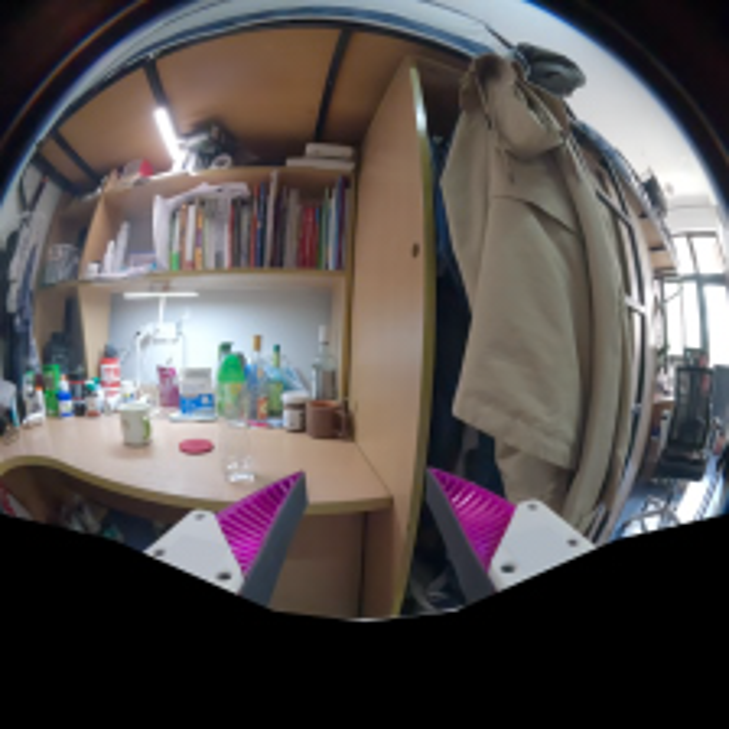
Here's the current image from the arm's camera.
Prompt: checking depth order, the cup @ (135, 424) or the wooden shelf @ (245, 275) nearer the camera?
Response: The cup.

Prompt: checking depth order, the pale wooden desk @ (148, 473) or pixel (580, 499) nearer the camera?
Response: Pixel (580, 499).

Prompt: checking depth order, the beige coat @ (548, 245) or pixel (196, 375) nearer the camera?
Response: The beige coat @ (548, 245).

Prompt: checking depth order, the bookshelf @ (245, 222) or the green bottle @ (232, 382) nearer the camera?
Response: The green bottle.

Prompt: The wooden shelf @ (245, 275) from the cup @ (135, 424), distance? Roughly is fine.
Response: 51 cm

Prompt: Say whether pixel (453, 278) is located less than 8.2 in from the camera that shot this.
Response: nope

